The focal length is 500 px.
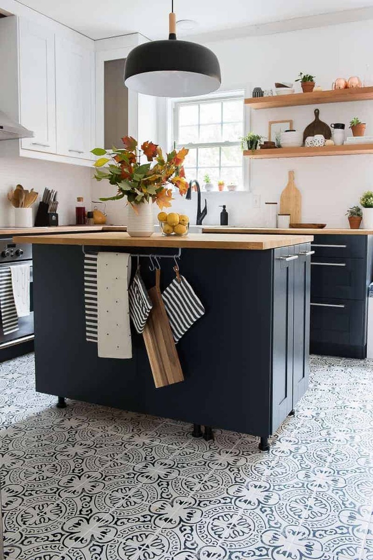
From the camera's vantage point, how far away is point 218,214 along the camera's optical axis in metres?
5.06

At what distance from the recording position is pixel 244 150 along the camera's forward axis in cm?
465

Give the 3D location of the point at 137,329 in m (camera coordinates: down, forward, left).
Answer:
(0.23, 2.37, 0.23)

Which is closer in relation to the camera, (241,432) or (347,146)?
(241,432)

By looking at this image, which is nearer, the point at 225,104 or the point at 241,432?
the point at 241,432

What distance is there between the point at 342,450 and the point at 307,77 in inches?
129

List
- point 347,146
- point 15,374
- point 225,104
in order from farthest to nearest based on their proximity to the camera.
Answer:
point 225,104, point 347,146, point 15,374

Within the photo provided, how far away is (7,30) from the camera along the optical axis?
4.11m

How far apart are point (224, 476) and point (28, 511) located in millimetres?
766

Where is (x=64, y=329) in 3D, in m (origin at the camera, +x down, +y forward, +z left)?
(0.26, 2.68, 0.65)

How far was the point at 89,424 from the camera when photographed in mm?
2576

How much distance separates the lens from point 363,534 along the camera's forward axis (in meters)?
1.68

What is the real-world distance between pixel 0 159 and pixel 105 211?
1.45 m

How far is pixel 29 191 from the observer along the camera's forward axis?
454 cm

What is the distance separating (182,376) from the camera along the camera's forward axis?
2.34 metres

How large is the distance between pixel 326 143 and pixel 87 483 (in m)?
3.44

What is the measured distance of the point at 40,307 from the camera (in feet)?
9.05

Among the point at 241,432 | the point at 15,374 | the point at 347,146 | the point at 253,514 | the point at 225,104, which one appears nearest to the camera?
the point at 253,514

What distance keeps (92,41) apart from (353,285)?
3.49 metres

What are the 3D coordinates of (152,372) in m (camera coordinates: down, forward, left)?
(0.43, 2.35, 0.16)

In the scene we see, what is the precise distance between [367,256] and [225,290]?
6.44 ft

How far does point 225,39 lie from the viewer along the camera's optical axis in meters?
4.89
